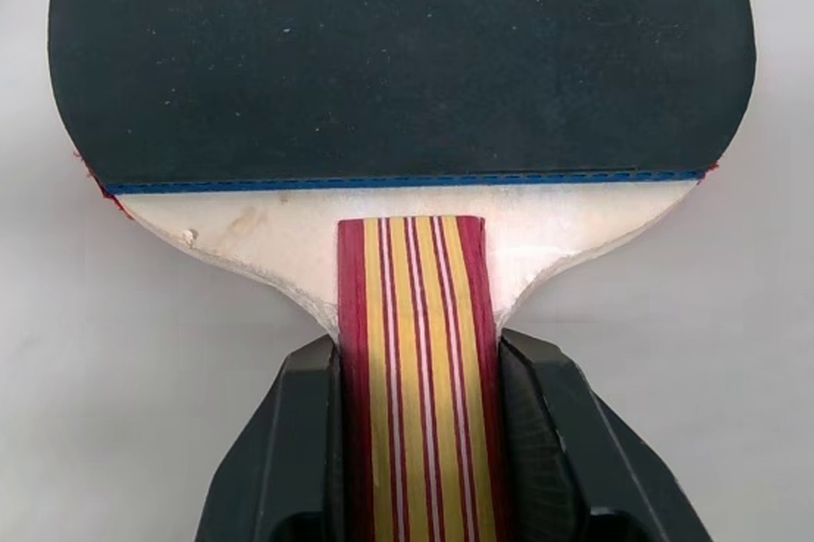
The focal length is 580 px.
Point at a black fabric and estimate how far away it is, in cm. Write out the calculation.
Location: (225, 63)
Endpoints: (52, 68), (753, 68)
Apparent size = 753 - 52 = 701 px
True size ≈ 13.5 cm
Depth = focal length × true size / apparent size = 580 × 13.5 / 701 = 11.2 cm
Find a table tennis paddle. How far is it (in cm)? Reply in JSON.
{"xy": [503, 109], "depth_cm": 10.6}
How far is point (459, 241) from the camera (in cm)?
9.7
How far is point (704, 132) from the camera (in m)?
0.108
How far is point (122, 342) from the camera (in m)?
0.122
